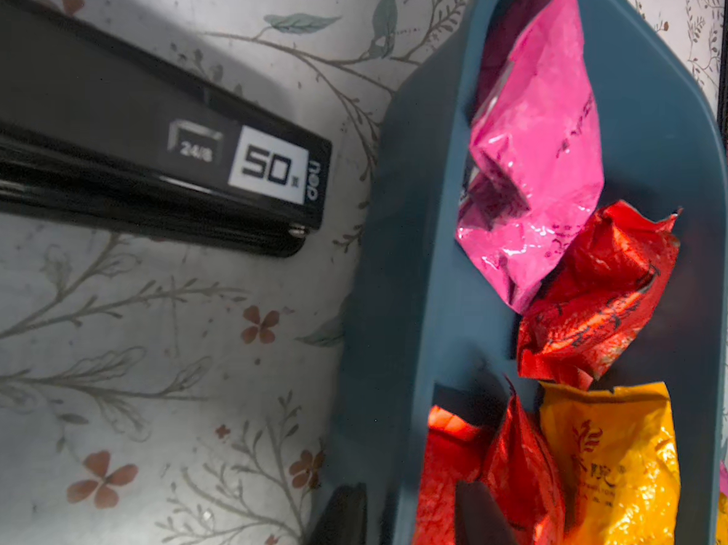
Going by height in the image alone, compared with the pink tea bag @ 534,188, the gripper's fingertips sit lower.
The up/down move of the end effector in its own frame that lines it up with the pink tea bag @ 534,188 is 2.1 inches up.
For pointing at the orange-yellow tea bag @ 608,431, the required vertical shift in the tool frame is down.
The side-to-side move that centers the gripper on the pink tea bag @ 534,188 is 1.5 inches right.
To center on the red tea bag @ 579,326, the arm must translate right.
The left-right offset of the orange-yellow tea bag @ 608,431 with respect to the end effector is 3.2 inches right.
